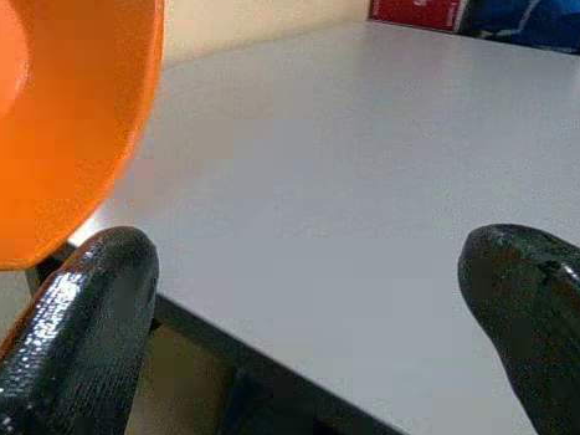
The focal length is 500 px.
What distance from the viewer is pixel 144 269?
0.092 m

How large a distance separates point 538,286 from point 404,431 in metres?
0.136

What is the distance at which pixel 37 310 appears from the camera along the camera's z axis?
2.58 inches

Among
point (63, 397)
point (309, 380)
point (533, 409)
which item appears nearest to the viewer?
point (63, 397)

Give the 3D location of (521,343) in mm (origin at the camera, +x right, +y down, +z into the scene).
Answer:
(38, 21, 83)

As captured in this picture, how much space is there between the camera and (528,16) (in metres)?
0.833

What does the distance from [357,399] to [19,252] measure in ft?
0.501

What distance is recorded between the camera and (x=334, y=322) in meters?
0.241

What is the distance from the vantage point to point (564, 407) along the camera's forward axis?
73 mm

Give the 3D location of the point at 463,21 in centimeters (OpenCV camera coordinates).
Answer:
(30.0, -33.8, 87.3)

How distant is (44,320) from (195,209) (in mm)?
262

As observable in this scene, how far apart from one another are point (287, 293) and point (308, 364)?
4.7cm

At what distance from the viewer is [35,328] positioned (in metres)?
0.062

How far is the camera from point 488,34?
878 mm

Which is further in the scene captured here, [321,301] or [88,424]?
[321,301]

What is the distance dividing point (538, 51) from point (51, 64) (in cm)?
78.5

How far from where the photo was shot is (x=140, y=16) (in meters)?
0.235

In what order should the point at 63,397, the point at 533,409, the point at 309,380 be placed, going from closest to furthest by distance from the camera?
the point at 63,397, the point at 533,409, the point at 309,380

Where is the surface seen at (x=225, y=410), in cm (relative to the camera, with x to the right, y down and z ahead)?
(-11.8, 35.1, 91.4)

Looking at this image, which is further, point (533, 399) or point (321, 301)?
point (321, 301)

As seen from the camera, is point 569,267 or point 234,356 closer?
point 569,267

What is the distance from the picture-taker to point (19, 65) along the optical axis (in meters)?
0.253

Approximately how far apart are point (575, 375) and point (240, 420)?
0.977 m
